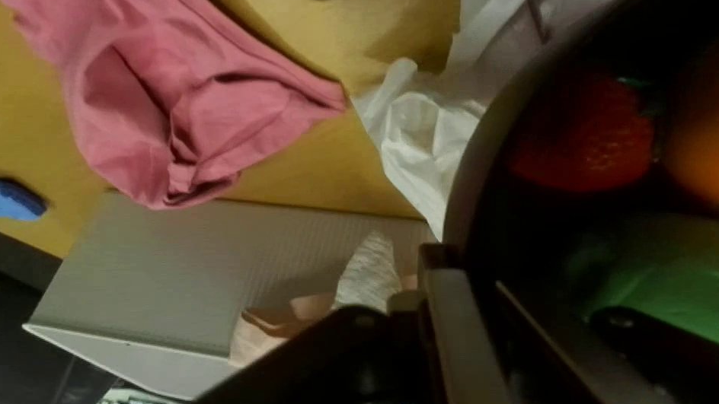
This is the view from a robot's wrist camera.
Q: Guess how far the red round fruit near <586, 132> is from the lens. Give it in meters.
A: roughly 0.179 m
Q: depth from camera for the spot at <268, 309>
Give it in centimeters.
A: roughly 48.5 cm
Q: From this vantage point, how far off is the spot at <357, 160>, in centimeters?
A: roughly 46.9 cm
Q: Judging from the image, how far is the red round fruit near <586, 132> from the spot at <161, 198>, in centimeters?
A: roughly 35.0 cm
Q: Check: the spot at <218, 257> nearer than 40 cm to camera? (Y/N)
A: N
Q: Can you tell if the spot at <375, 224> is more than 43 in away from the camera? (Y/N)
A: N
